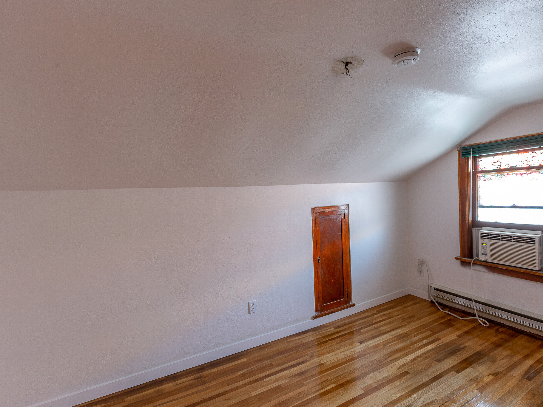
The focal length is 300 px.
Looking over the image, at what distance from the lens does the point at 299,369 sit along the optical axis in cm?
259

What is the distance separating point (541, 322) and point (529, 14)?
2867 mm

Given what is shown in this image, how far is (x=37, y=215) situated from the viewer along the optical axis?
223cm

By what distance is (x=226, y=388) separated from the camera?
239 cm

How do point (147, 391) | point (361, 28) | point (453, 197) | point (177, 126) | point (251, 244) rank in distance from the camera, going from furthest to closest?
point (453, 197), point (251, 244), point (147, 391), point (177, 126), point (361, 28)

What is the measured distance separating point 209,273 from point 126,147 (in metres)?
1.33

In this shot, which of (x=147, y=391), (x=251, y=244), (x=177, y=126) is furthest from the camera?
(x=251, y=244)

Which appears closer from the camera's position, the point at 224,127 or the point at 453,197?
the point at 224,127

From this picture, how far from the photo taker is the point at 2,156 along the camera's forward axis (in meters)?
1.89

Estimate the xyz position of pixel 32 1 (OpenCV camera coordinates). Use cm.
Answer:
(-92, -78, 119)

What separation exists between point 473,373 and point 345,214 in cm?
192

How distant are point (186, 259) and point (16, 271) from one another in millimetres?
1160

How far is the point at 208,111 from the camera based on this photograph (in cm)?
195

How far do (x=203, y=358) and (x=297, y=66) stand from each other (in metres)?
2.58

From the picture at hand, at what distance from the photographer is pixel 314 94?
2.05m

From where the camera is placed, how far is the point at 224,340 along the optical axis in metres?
2.87

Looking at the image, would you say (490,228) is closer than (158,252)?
No

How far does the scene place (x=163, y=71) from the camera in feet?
5.33

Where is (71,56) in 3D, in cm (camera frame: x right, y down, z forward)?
(-94, -69, 145)

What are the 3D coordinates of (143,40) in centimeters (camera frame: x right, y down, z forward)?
(-60, -77, 143)

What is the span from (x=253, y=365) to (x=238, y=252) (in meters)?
1.02

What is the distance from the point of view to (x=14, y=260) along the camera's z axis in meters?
2.18

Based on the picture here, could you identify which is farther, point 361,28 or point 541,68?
point 541,68
